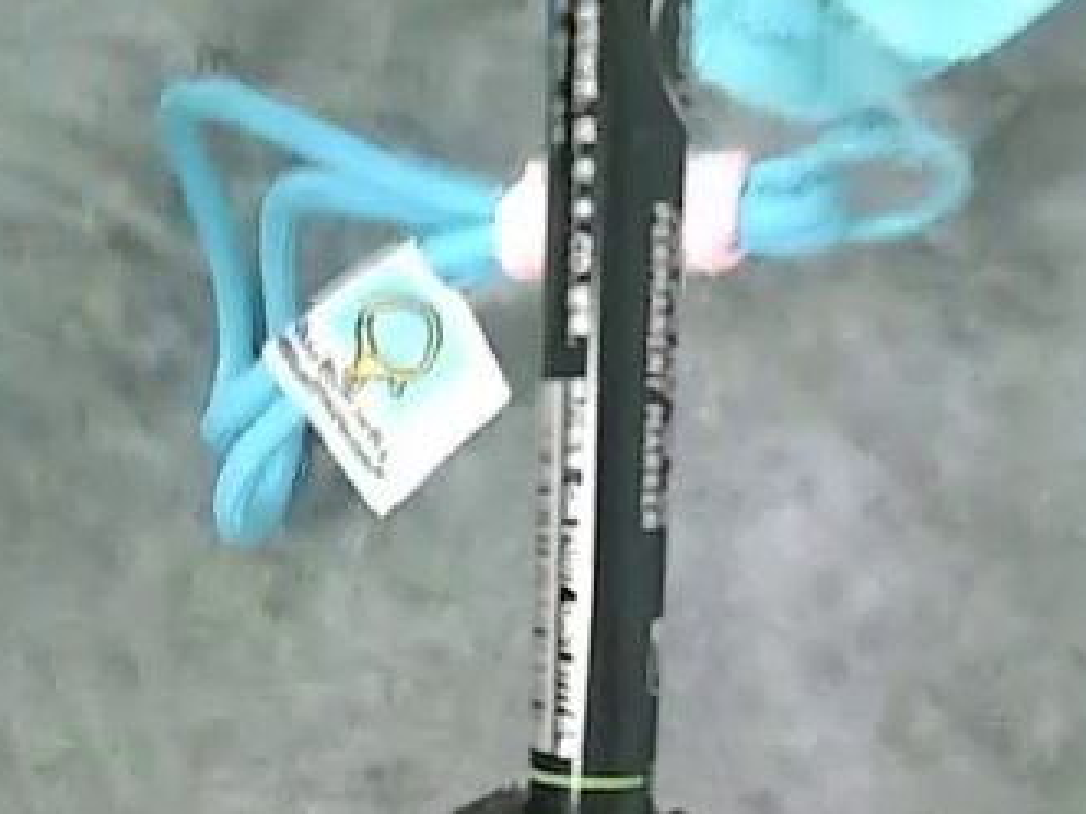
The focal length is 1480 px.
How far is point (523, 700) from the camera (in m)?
0.25
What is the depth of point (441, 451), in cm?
24.7
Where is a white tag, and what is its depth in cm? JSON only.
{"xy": [392, 372], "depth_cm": 24.5}
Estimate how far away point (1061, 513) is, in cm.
26.2
